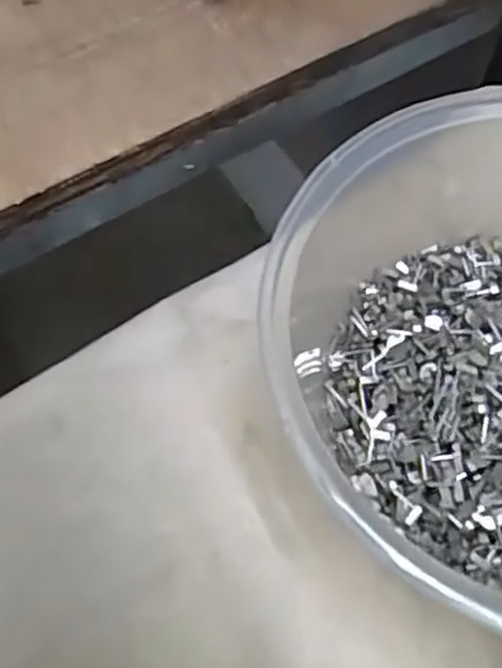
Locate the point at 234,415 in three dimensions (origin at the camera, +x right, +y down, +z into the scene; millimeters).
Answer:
(-5, 26, 243)

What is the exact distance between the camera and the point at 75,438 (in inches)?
9.52

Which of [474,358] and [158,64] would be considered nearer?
[474,358]

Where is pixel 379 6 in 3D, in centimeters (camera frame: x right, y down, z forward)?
(4.9, -12.5, 27.7)

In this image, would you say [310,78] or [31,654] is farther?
[310,78]

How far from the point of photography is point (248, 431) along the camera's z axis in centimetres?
24.1

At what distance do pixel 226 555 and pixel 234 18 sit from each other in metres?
0.19

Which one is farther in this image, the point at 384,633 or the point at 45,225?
the point at 45,225

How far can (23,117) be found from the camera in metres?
0.26

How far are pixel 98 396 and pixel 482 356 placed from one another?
122 millimetres

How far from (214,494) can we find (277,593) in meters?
0.03

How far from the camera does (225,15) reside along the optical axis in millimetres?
277

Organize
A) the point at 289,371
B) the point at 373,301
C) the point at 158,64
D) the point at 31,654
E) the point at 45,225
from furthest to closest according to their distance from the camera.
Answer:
1. the point at 45,225
2. the point at 158,64
3. the point at 373,301
4. the point at 31,654
5. the point at 289,371

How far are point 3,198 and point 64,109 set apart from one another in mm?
42

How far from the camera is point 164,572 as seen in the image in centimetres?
22.1

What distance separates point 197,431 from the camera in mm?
242

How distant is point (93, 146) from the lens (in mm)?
252

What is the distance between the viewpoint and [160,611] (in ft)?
0.71

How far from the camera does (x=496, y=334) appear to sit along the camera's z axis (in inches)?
8.53

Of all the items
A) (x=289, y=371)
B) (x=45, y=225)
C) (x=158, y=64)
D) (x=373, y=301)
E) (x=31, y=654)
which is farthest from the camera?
(x=45, y=225)

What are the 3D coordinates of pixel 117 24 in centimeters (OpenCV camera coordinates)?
(-5.0, -11.7, 27.3)

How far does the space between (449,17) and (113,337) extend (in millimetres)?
182

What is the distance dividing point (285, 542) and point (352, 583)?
0.02m
